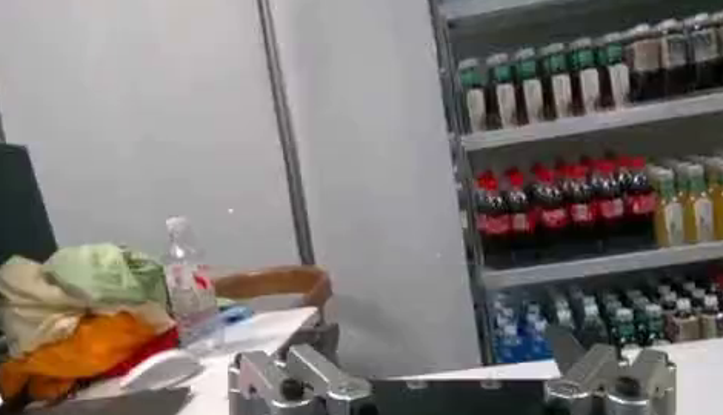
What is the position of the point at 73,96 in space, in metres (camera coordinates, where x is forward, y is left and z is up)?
(2.154, 1.148, 0.447)

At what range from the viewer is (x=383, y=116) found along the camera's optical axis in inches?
73.64

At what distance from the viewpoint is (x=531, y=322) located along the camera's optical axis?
132.4cm

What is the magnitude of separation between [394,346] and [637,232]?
1.03 m

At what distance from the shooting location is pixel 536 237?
50.53 inches

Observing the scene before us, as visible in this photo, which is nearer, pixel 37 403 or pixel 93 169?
pixel 37 403

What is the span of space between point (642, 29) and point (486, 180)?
0.54 meters

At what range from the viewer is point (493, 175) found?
1.39 m

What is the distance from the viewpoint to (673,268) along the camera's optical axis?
54.38 inches

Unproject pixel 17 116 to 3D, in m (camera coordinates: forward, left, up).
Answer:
(2.216, 1.394, 0.373)

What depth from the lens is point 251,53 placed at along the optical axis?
6.463 feet

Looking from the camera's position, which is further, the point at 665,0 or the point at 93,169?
the point at 93,169

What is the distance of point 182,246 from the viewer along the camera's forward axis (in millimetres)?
840

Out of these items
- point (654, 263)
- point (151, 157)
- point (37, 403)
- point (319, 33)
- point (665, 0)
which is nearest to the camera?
point (37, 403)

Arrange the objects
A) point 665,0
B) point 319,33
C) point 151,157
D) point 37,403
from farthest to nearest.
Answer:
point 151,157 → point 319,33 → point 665,0 → point 37,403

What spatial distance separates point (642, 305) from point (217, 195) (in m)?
1.55

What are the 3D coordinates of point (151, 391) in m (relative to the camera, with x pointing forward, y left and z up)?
(0.704, 0.277, -0.245)

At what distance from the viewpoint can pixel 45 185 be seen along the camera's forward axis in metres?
2.22

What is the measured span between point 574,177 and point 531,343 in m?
0.44

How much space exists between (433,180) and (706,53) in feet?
3.09

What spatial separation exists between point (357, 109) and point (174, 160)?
764 millimetres

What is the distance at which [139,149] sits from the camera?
6.933 feet

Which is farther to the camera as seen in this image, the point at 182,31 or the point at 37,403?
the point at 182,31
